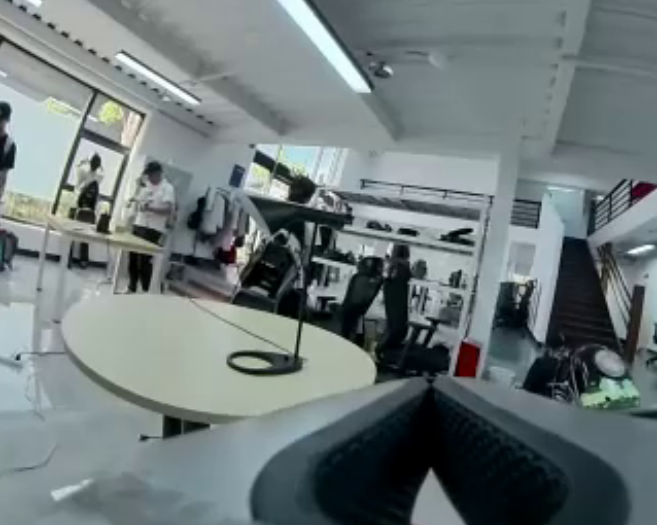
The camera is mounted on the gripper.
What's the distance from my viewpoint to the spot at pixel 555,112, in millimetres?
roughly 1736 mm
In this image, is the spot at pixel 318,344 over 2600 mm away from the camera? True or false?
false
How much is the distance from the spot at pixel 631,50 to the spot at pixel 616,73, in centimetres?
roughly 25.6 cm
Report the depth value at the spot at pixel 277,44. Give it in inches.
roughly 89.2 in
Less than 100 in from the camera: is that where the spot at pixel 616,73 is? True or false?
true
